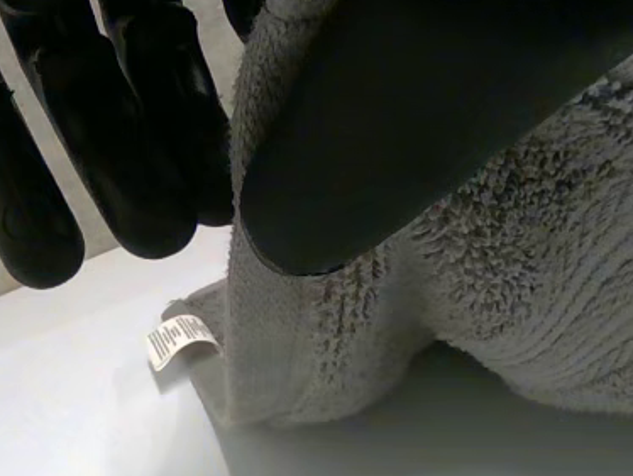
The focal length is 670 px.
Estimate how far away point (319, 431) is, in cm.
27.6
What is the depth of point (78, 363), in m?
0.447
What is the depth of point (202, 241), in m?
0.584
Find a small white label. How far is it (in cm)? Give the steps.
Position in the image: (183, 331)
Edges: (149, 350), (208, 328)
Size in pixels = √((208 − 149)² + (350 − 328)²) = 63 px
Actual size ≈ 4.0 cm
Depth = focal length × actual size / size in pixels = 670 × 4.0 / 63 = 42.5 cm
